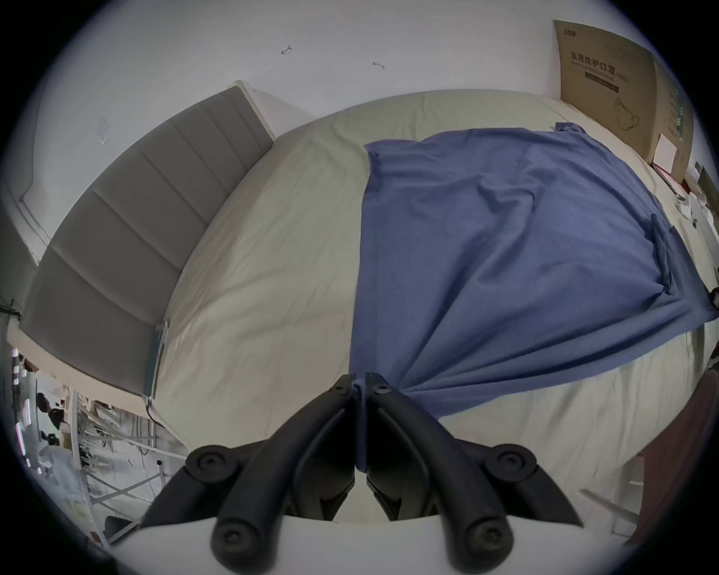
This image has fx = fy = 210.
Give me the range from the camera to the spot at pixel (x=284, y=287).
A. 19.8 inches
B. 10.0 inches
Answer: B
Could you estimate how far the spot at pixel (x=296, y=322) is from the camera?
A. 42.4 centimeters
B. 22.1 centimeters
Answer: B
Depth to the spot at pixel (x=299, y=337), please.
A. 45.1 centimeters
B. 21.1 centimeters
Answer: B
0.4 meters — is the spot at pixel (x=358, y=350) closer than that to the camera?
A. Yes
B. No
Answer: A
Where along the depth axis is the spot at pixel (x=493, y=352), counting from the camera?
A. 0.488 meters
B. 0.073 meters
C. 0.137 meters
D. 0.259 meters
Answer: C
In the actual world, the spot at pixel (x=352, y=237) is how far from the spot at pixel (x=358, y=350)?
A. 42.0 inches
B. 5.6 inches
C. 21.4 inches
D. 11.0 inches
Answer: B
